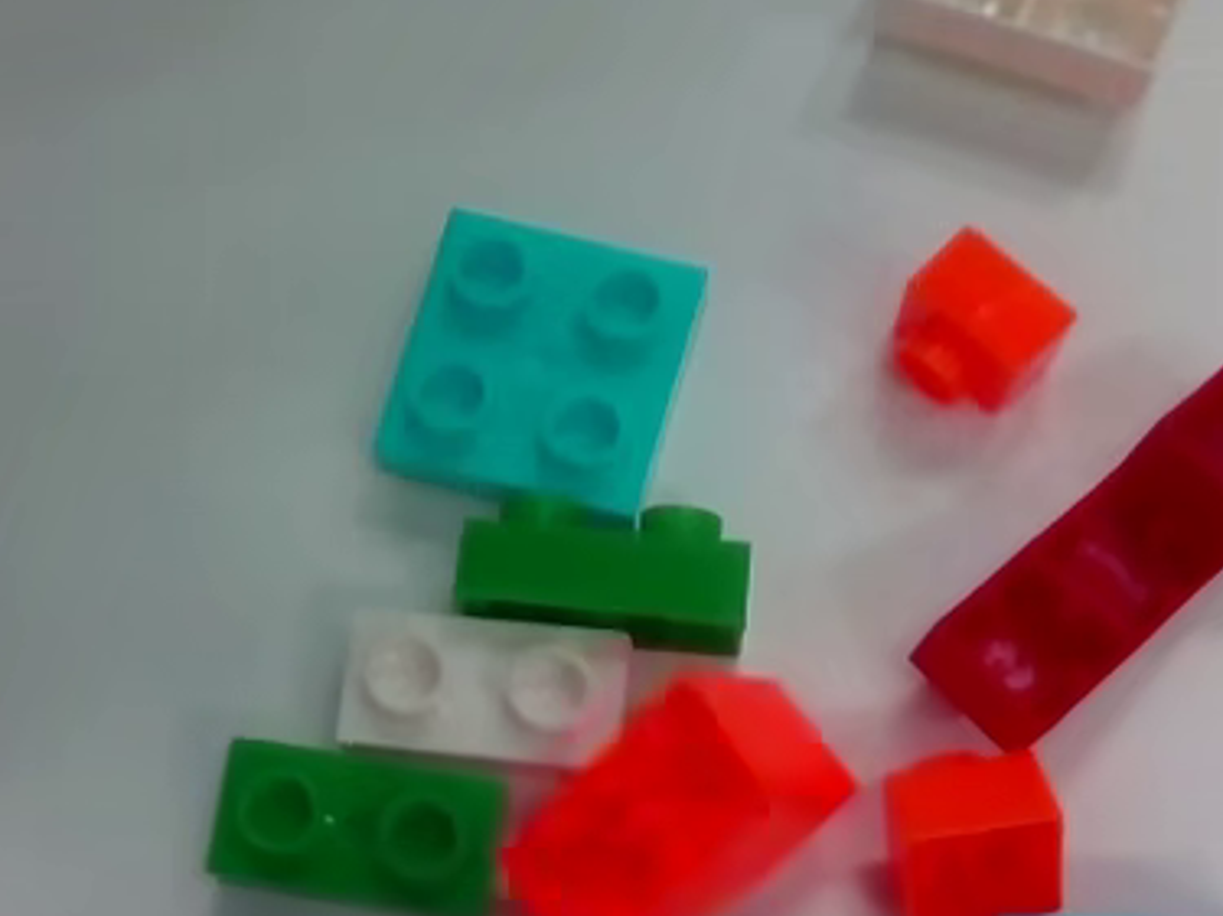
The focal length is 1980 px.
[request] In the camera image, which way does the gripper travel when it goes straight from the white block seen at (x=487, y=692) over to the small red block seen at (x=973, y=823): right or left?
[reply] right
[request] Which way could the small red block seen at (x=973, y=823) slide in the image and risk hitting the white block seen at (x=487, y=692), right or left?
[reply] left
